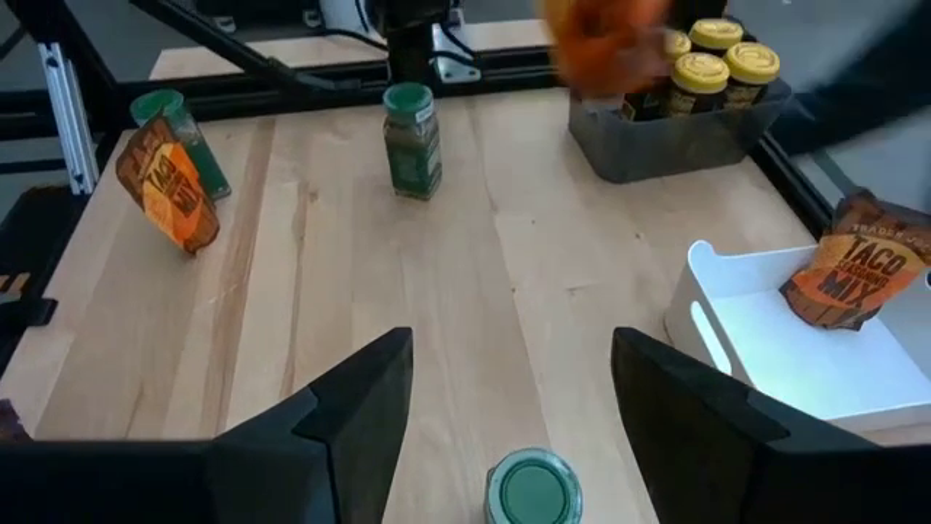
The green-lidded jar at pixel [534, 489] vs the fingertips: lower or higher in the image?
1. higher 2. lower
2
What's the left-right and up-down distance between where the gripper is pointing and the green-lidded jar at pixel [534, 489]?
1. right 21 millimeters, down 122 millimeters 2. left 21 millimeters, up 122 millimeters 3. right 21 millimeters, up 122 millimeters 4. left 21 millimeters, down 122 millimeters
1
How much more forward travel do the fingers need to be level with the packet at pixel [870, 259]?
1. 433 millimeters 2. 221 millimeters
2
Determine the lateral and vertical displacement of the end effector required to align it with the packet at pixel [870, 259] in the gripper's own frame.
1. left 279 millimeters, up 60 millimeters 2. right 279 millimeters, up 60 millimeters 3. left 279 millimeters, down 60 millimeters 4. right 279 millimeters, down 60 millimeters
4
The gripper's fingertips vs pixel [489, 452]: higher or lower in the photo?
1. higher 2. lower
1
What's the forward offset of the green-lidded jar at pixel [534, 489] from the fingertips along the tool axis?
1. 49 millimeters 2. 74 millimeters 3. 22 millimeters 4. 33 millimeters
2
